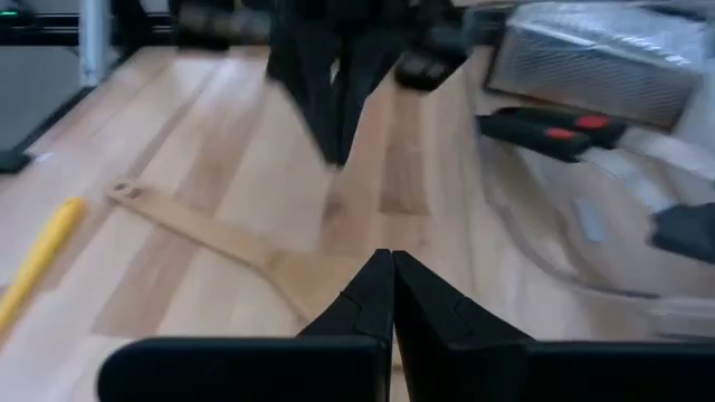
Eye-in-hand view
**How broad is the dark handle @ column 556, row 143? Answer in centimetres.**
About 2.0 centimetres.

